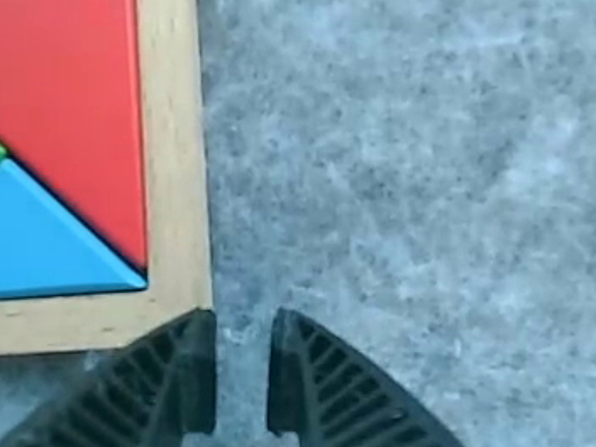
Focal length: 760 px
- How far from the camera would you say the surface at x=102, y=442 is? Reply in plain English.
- 93 mm or so.
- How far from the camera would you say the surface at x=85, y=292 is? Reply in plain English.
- 135 mm or so.
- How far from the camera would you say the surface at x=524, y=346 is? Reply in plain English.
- 137 mm or so.
